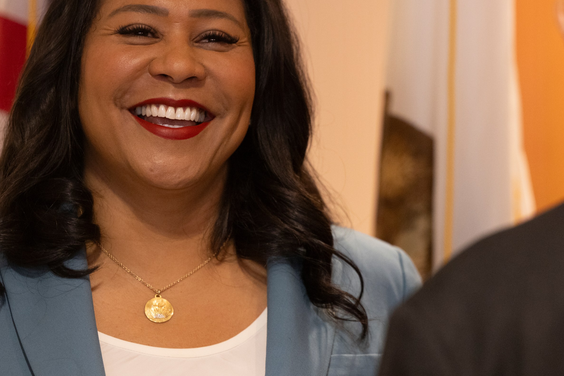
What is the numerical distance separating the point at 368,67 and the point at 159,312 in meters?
2.28

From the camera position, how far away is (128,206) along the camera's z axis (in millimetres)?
1879

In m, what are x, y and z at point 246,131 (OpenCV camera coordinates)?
(-0.09, -0.14, 1.98)

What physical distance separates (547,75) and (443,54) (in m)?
0.51

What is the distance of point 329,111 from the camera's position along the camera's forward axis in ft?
12.4

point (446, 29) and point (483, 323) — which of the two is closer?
point (483, 323)

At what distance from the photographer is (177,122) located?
1804 millimetres

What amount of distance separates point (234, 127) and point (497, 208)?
3.51 ft

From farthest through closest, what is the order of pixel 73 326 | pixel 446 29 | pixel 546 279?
pixel 446 29
pixel 73 326
pixel 546 279

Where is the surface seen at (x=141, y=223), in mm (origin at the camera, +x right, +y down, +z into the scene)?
(-318, 80, 1880)

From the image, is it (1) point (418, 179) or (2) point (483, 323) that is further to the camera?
(1) point (418, 179)

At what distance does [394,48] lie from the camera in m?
2.65

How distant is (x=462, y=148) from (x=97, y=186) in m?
1.21

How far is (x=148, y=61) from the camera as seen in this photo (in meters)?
1.77

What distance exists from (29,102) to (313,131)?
2.34 ft

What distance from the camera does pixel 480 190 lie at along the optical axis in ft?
8.47

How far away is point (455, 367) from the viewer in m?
0.76

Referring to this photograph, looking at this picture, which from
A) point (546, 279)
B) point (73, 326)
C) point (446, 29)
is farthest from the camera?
point (446, 29)

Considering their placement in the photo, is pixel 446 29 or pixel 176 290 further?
pixel 446 29

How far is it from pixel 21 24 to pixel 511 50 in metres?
1.73

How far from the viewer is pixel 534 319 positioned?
2.43 feet

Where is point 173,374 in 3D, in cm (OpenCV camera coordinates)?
(-22, 37, 167)

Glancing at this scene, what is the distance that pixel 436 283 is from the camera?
0.80 metres
